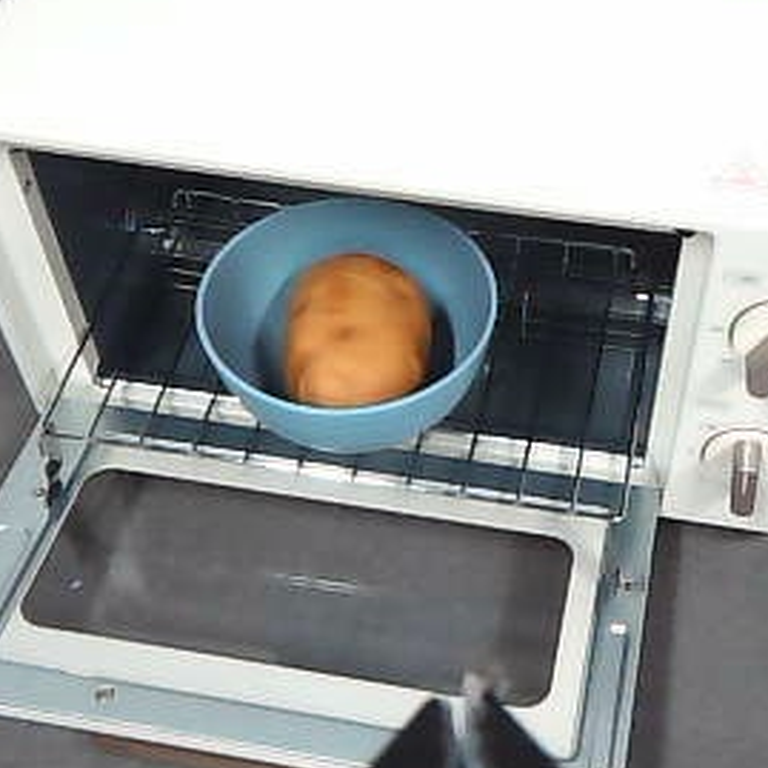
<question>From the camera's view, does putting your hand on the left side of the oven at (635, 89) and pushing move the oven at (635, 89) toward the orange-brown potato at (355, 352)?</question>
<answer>No</answer>
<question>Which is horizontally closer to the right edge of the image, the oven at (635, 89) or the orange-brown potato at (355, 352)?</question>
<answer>The oven</answer>
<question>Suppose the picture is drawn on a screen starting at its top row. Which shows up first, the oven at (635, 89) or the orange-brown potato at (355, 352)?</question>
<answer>The oven</answer>
